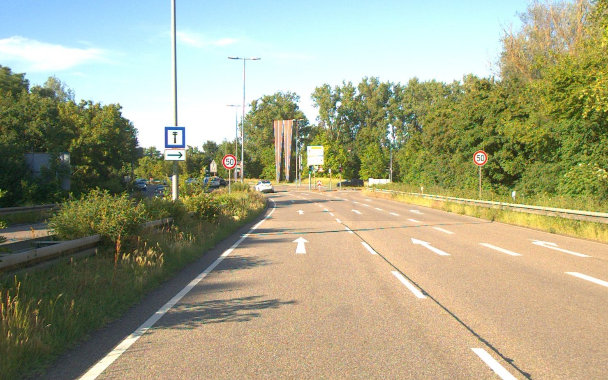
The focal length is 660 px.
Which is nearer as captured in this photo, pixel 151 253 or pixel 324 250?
pixel 151 253

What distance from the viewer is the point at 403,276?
11.5 m

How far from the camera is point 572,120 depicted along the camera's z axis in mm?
30969

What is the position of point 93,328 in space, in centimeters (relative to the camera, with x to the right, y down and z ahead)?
(-223, 139, 705)

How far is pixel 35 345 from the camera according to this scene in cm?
575

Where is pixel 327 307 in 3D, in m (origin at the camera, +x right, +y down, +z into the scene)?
(0.30, 1.44, 8.55)

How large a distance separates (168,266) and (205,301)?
9.69 ft

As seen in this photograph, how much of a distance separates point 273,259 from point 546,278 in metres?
5.50

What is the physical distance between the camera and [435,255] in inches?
592

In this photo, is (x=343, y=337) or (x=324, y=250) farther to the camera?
(x=324, y=250)

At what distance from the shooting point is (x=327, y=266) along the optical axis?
12971mm

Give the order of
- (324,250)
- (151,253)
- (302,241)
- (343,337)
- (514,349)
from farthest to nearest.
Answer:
1. (302,241)
2. (324,250)
3. (151,253)
4. (343,337)
5. (514,349)

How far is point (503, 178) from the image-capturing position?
46126 millimetres

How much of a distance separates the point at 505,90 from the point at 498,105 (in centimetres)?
1211

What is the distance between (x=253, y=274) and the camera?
1177cm

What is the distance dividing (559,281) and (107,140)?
53.7 m

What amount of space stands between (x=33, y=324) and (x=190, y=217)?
458 inches

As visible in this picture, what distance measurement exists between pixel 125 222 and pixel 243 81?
3838 cm

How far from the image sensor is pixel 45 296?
23.1 feet

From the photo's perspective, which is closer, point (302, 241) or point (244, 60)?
point (302, 241)

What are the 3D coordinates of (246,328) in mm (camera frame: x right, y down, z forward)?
(-623, 1434, 7250)

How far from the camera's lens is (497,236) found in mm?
20893

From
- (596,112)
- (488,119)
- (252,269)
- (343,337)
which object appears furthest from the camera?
(488,119)
